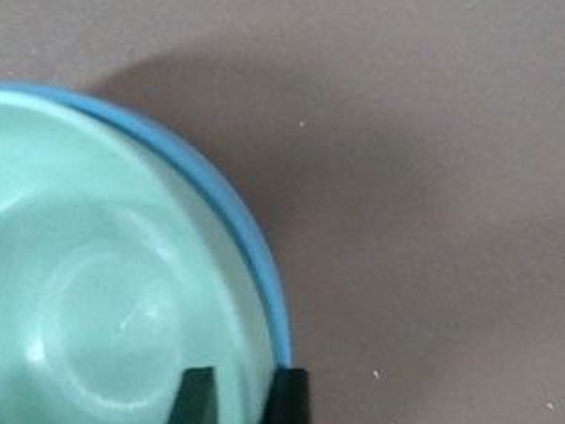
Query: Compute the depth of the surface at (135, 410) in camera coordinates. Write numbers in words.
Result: twenty-one centimetres
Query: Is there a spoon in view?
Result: No, there is no spoon in view.
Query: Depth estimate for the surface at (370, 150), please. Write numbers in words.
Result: twenty centimetres
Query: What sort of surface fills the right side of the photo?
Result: A plain brownish-grey surface
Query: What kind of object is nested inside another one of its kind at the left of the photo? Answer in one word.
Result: Bowl
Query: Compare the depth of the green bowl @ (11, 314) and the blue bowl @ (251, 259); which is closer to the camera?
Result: the blue bowl
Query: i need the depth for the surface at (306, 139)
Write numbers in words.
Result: twenty-one centimetres
